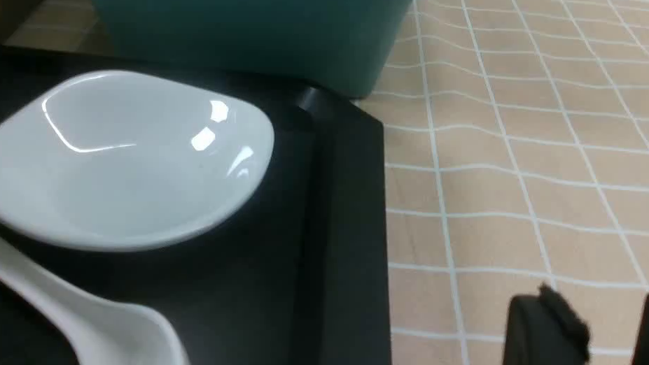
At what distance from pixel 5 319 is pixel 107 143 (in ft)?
0.358

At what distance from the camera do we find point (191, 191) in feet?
1.047

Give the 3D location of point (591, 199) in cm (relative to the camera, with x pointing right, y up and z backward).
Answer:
(15.1, -1.0, -35.1)

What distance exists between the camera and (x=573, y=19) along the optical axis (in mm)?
535

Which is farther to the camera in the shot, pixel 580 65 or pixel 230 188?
pixel 580 65

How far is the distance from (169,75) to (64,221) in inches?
5.24

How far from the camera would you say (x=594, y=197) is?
35.2 cm

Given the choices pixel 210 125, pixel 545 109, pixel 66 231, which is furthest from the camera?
pixel 545 109

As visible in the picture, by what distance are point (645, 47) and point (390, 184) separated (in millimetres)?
294

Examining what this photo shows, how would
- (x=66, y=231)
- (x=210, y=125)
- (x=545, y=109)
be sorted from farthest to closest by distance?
(x=545, y=109) > (x=210, y=125) > (x=66, y=231)

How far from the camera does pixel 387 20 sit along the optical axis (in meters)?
0.357

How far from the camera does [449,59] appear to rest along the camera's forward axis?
1.520 ft

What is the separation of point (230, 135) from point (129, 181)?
54mm

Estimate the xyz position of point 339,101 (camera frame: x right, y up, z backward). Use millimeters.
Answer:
(9, 49, -377)

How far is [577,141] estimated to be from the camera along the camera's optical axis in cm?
39.3

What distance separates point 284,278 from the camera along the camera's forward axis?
0.940ft

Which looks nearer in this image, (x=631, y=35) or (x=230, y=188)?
(x=230, y=188)

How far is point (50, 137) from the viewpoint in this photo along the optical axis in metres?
0.324

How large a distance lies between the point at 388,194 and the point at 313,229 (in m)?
0.063

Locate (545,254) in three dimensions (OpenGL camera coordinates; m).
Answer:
(0.111, -0.037, -0.314)

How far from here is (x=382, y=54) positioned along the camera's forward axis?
38.5cm

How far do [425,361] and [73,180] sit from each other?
18.9 centimetres
